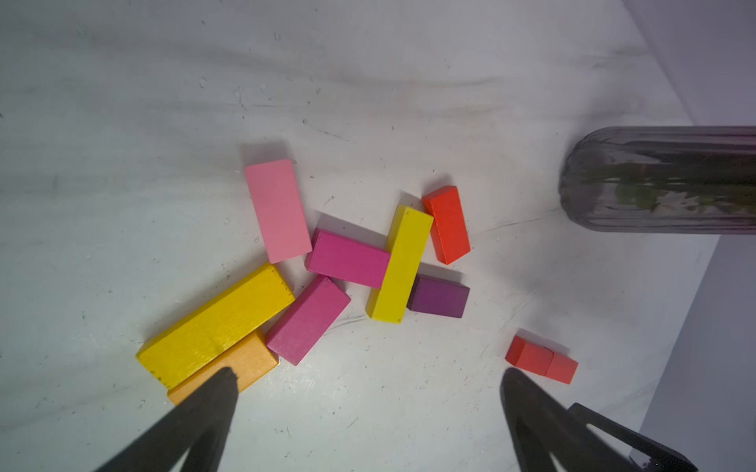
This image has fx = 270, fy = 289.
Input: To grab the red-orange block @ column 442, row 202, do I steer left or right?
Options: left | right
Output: right
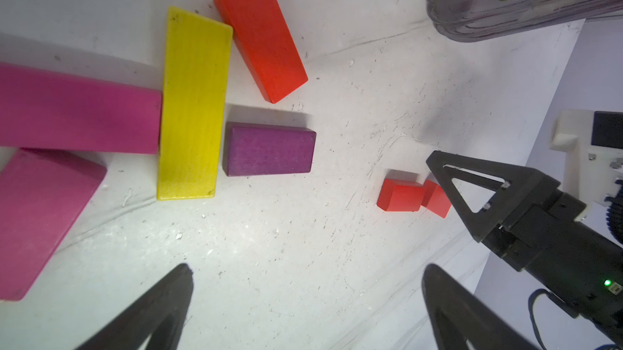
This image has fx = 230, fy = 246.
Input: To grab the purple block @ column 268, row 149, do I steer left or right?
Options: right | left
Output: left
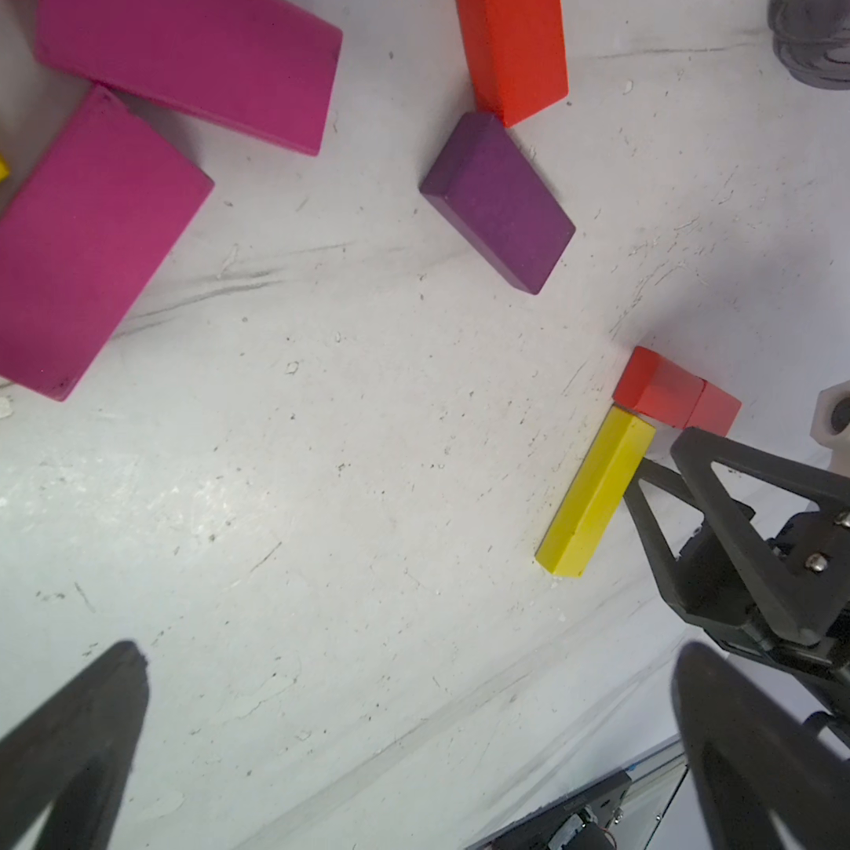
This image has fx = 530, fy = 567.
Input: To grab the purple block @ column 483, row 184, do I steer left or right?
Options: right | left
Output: right
